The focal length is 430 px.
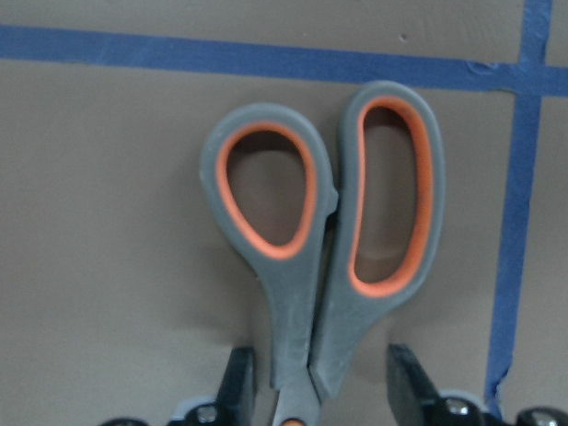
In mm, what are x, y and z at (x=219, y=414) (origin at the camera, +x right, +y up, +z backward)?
(-17, -52, -111)

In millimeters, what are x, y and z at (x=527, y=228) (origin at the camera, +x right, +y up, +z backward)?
(87, -6, -151)

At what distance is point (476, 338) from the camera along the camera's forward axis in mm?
155

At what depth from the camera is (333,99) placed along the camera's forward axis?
141 millimetres

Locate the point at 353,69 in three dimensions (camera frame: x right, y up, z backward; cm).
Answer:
(2.3, 4.7, -14.0)

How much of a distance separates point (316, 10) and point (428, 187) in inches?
2.70

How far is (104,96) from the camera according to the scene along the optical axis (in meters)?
0.136

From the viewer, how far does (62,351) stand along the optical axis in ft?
0.473

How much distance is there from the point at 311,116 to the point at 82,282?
94mm

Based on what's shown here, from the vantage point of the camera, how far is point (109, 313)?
14.4cm

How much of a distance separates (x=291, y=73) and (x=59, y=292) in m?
0.105

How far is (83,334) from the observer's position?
0.144 m

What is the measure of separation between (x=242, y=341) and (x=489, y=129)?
0.112 meters

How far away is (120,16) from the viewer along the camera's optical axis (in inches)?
5.24

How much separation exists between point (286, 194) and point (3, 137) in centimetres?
9.1

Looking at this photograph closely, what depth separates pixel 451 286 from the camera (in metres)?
0.152

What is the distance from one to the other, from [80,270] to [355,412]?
4.27 inches

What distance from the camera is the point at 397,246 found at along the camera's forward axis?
0.486ft
